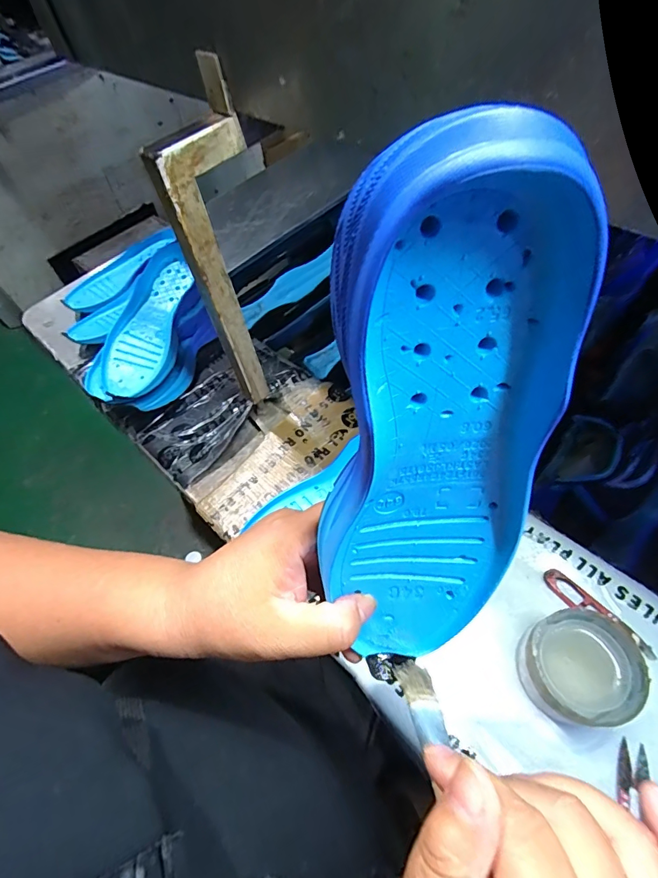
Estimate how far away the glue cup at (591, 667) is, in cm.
35.9
